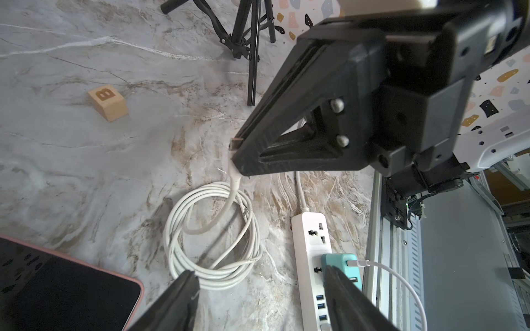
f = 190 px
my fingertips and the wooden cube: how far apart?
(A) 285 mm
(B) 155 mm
(A) 285 mm
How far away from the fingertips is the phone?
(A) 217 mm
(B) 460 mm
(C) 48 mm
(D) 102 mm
(A) 217 mm
